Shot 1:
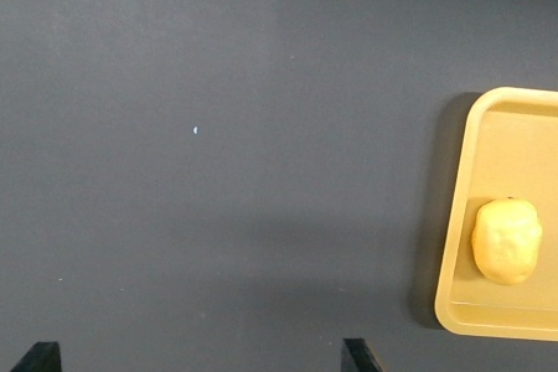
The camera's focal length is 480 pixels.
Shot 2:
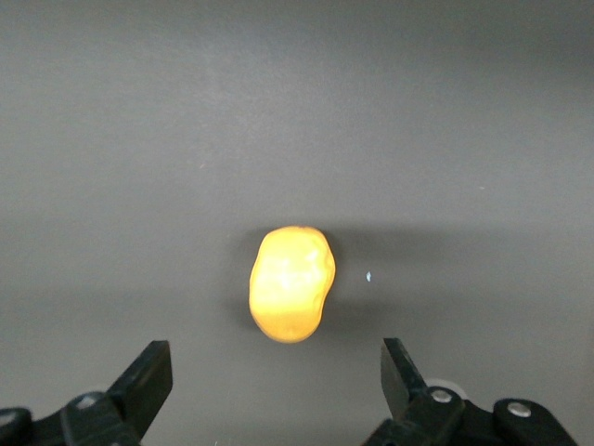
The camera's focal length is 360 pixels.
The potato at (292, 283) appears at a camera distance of 0.263 m.
